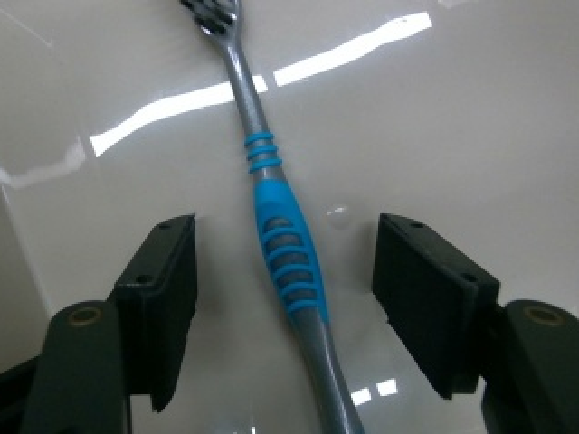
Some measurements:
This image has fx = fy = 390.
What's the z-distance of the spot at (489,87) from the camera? About 0.116 metres from the camera.
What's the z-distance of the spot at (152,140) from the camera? Roughly 0.107 metres.
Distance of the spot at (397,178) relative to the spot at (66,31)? My estimate is 0.102 metres.
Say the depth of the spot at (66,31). I'd say 0.103 metres.
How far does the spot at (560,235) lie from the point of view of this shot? The depth is 0.120 metres.
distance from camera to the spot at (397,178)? Looks like 0.115 metres.
